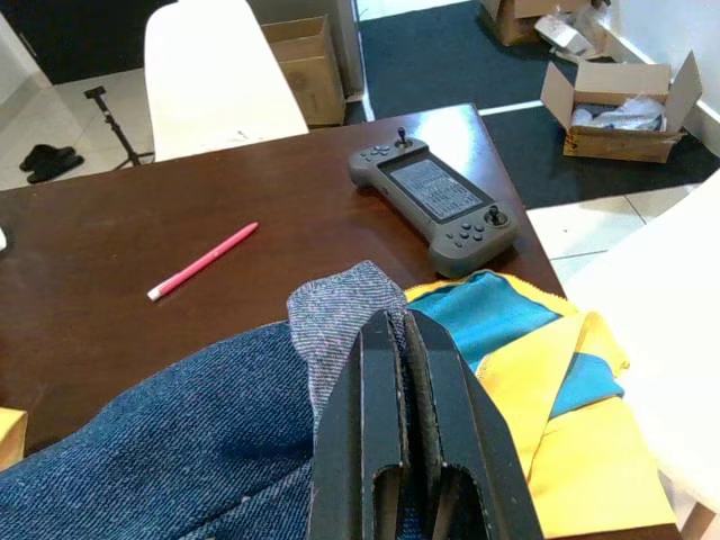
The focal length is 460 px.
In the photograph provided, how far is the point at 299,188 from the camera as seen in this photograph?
0.535m

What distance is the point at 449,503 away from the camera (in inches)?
2.69

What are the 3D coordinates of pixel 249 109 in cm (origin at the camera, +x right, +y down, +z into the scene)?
(-25.1, -35.0, 103.3)

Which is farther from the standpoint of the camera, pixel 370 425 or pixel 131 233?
pixel 131 233

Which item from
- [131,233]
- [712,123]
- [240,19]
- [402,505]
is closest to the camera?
[402,505]

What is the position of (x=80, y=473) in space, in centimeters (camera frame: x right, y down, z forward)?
(-6.8, 5.1, 11.1)

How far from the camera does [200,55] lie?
3.289 ft

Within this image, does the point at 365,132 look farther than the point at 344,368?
Yes

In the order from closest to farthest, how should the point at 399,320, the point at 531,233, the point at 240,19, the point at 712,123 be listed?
the point at 399,320
the point at 531,233
the point at 240,19
the point at 712,123

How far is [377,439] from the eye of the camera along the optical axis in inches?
2.71

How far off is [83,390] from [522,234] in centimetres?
40.6

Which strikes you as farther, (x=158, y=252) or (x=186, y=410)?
(x=158, y=252)

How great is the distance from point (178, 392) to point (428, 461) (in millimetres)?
78

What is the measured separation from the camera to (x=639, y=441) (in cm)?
27.3

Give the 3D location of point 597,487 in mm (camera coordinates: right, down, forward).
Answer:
(133, 125, 253)

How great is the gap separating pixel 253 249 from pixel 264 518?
385 millimetres

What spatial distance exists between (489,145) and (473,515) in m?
0.490

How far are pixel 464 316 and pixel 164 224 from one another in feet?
1.216

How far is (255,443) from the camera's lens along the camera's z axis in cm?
11.6

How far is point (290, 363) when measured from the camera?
0.415 feet

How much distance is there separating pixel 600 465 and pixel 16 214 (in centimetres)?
72.4

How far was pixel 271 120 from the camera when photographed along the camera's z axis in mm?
1034

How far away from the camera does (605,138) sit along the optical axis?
1309mm
